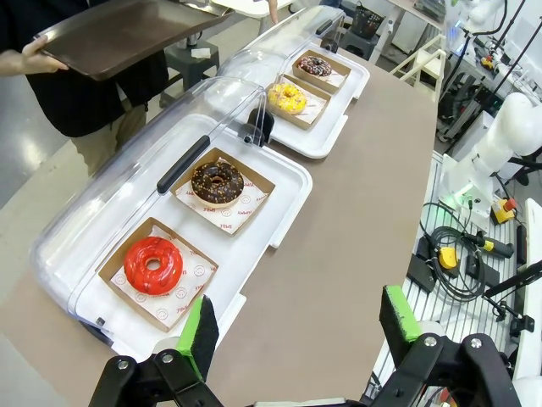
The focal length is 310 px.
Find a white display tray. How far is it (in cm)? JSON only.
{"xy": [238, 253], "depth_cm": 50.2}
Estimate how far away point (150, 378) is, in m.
0.087
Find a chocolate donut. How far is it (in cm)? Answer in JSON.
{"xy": [217, 181], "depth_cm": 52.8}
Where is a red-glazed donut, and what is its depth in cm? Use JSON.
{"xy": [158, 281], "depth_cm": 42.2}
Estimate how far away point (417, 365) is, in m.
0.075
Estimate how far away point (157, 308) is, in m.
0.431
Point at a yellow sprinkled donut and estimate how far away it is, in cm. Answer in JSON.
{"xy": [286, 97], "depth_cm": 69.8}
